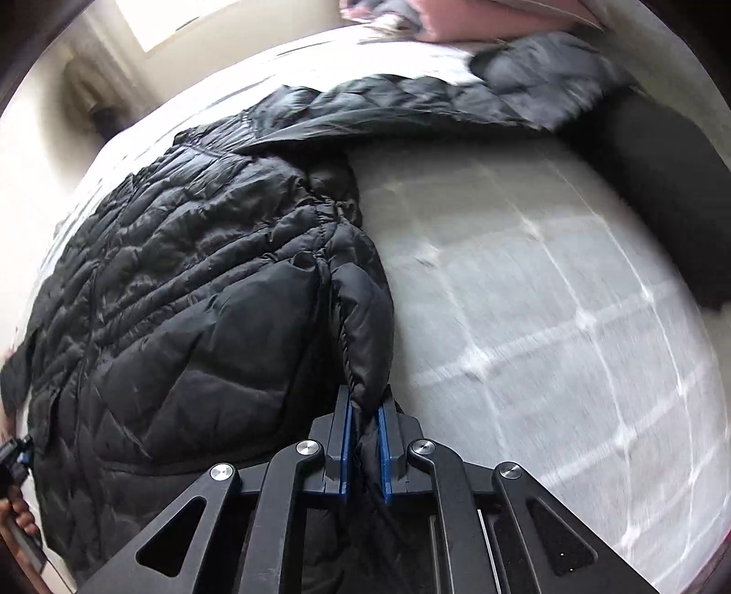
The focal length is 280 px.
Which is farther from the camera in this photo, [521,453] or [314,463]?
[521,453]

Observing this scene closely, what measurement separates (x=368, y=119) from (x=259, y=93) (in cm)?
31.7

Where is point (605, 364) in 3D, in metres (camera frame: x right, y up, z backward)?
(0.138, -0.028, -0.117)

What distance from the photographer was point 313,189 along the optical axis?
156 mm

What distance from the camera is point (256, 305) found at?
112 millimetres

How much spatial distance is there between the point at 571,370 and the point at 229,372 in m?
0.169

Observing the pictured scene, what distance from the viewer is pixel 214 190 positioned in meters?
0.162

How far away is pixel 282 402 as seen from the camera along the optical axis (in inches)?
4.00

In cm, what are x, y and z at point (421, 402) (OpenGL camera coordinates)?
(2.7, -4.1, -12.9)

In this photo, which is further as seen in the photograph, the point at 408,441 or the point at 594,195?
the point at 594,195

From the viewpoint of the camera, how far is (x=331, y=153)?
7.09 inches

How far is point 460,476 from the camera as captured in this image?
58 mm

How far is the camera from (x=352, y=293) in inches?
4.30

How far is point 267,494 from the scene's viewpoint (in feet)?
0.171

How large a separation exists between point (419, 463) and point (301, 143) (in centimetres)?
19.5

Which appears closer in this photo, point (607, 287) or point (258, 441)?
point (258, 441)

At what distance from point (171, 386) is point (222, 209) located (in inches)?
4.22

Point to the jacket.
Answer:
(183, 297)

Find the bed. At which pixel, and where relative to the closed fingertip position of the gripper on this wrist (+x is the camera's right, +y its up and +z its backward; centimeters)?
[548,320], offset (10.2, 3.4, -0.6)
